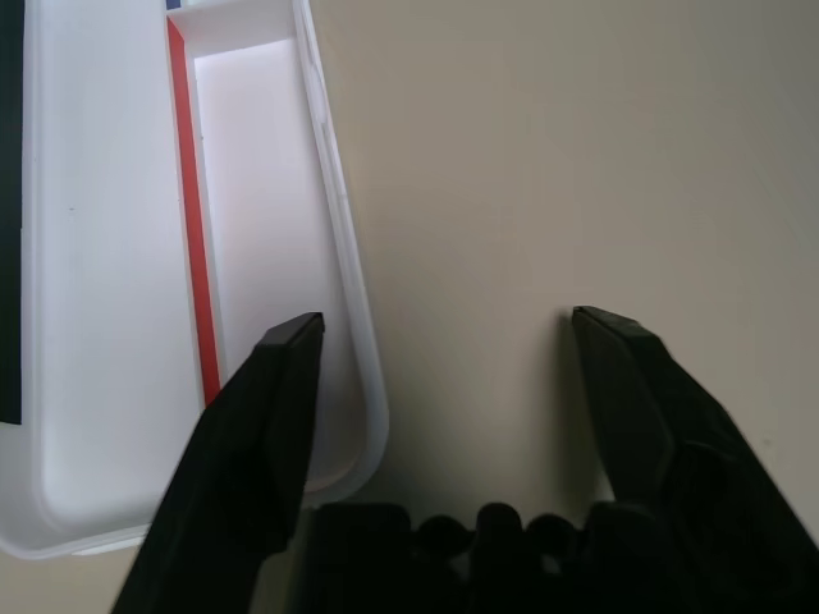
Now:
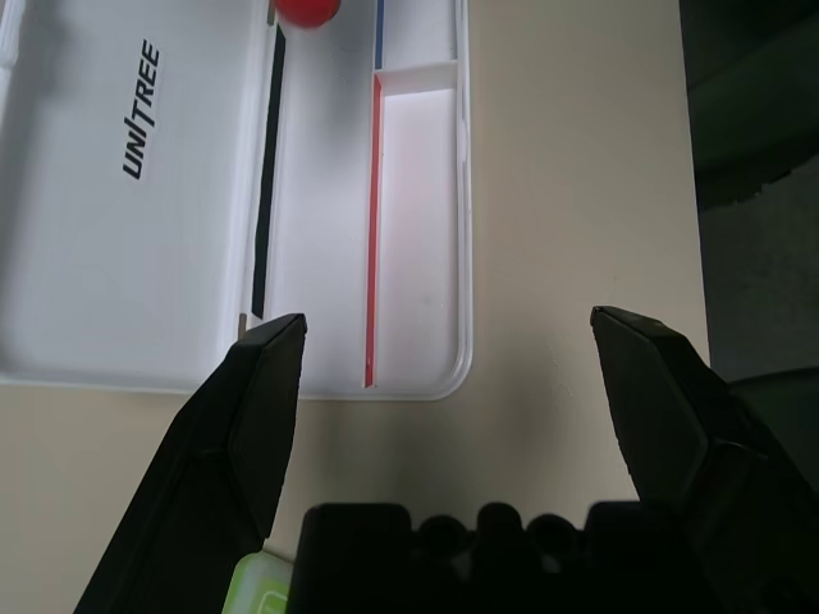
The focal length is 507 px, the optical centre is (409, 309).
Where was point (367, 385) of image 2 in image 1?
hidden
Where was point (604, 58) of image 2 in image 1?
[767, 96]
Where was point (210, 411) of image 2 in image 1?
on the gripper
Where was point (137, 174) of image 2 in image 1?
out of view
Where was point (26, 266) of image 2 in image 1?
out of view
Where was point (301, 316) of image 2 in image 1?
on the gripper
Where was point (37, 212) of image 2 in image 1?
out of view
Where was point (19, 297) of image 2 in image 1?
out of view
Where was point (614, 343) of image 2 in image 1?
on the gripper
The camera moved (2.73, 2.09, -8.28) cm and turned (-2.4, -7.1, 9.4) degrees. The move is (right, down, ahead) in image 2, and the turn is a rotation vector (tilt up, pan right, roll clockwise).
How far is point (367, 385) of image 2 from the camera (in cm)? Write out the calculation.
Match in image 1: hidden, so can't triangulate
Depth: about 19.1 cm
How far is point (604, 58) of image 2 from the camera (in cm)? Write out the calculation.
Match in image 1: (767, 96)
Lens distortion: small
Corrected for the turn = (767, 96) rotated by (2.4, 7.1, -9.4) degrees = (832, -21)
Parallax in x = 832 - 604 = 228 px
Pixels from centre = 832 - 409 = 423 px
Depth = (focal length * move right - pixels from centre * move ahead) / parallax = (507 * 2.73 - 423 * (-8.28)) / 228 = (1384.11 - (-3502.44)) / 228 = 4886.55 / 228 = 21.4 cm
